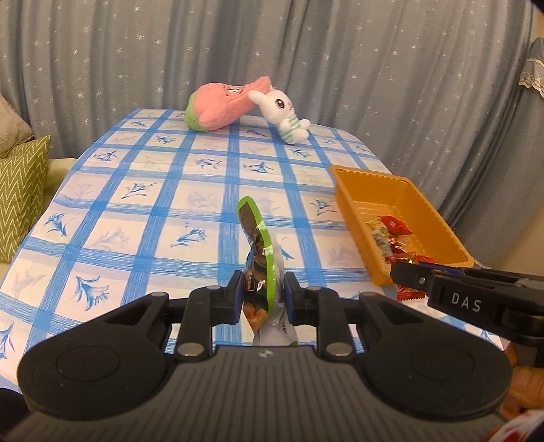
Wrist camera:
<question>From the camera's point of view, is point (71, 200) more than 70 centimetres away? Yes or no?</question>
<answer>no</answer>
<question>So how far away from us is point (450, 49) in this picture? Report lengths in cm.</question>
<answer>70.4 centimetres</answer>
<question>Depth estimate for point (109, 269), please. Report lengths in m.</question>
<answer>0.281 metres</answer>
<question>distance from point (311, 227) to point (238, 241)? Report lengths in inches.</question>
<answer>5.1 inches</answer>
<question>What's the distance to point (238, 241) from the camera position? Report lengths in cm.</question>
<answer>36.7 centimetres</answer>
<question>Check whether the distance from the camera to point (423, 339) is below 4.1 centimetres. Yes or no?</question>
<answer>no</answer>
